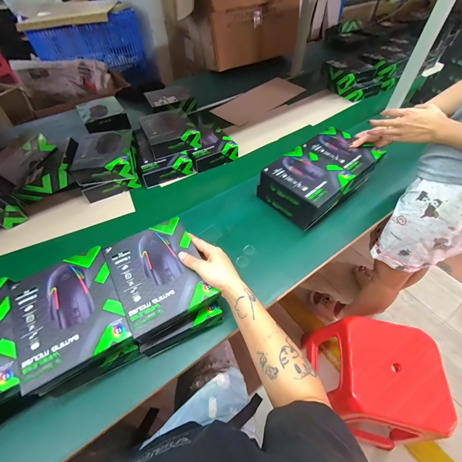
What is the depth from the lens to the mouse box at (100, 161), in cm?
72.8
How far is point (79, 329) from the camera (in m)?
0.375
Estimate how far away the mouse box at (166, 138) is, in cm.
80.7
